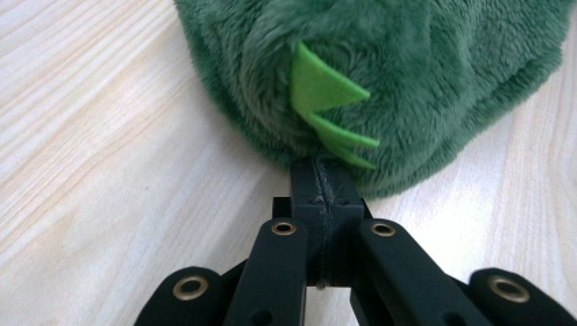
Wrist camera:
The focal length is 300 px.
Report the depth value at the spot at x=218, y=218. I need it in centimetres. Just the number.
11.8
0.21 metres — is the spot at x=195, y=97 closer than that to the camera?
yes
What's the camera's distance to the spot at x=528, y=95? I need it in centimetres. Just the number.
10.8
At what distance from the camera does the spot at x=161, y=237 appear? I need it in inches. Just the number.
4.4
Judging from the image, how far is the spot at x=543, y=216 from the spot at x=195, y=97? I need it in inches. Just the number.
6.6
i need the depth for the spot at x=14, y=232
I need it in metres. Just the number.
0.109
